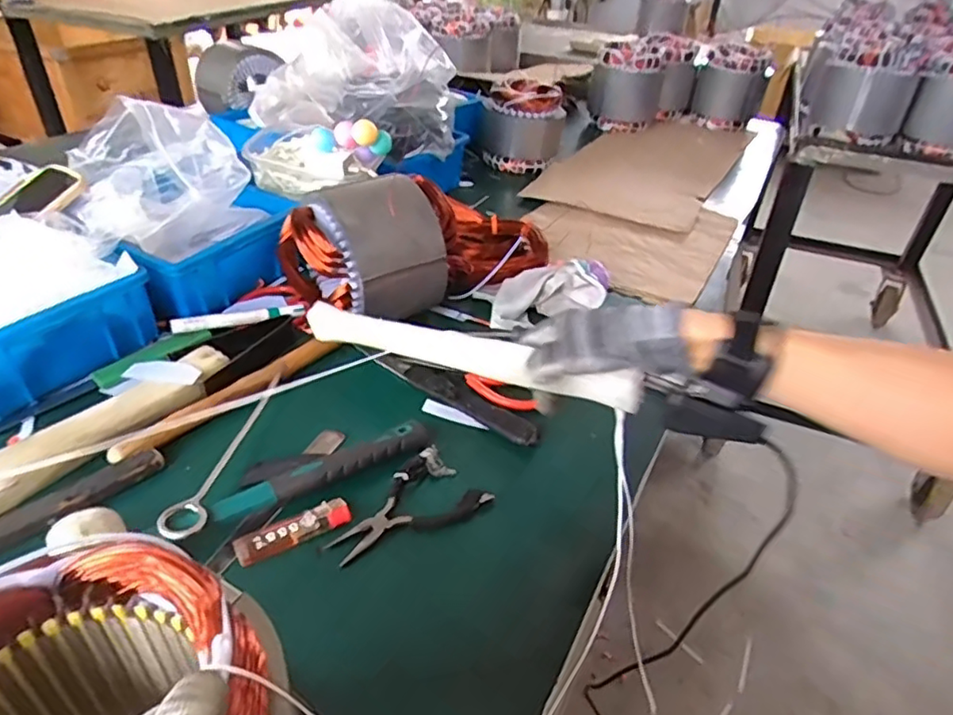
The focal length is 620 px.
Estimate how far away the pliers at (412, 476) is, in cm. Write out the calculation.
Edges: (322, 549), (443, 461)
Physical size parallel to the image plane ≈ 12.1 cm
Apparent size = √((443 − 322)² + (549 − 461)²) = 150 px
Depth = focal length × physical size ÷ apparent size = 620 × 12.1 ÷ 150 = 50.0 cm
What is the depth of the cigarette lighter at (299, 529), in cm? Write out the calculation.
Edges: (234, 556), (349, 507)
Physical size parallel to the image plane ≈ 9.7 cm
Apparent size = √((349 − 234)² + (556 − 507)²) = 125 px
Depth = focal length × physical size ÷ apparent size = 620 × 9.7 ÷ 125 = 48.1 cm
